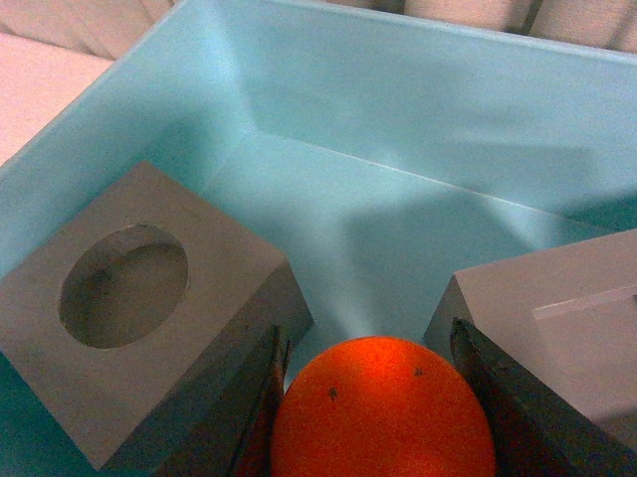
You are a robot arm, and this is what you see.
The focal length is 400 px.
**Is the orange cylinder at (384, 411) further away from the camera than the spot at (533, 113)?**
nope

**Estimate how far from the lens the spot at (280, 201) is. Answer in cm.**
approximately 26.4 centimeters

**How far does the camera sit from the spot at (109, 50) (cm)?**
approximately 35.1 centimeters

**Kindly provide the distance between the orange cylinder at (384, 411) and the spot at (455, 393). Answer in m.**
approximately 0.016 meters

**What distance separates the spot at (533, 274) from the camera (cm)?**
approximately 13.8 centimeters

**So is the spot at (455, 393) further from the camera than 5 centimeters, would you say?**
yep

